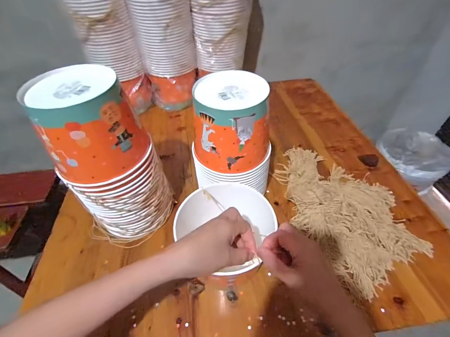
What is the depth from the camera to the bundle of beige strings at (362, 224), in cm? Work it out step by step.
Edge pixels: (289, 149), (393, 269)
True span parallel to the image plane ≈ 36.4 cm
Span in the image = √((393 - 289)² + (269 - 149)²) = 159 px
Focal length ≈ 230 px
Distance = focal length · true span / span in the image = 230 · 36.4 / 159 = 52.7 cm
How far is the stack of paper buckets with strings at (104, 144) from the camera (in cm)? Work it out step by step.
Edge pixels: (56, 69), (146, 239)
True span parallel to the image plane ≈ 36.7 cm
Span in the image = √((146 - 56)² + (239 - 69)²) = 192 px
Distance = focal length · true span / span in the image = 230 · 36.7 / 192 = 44.0 cm
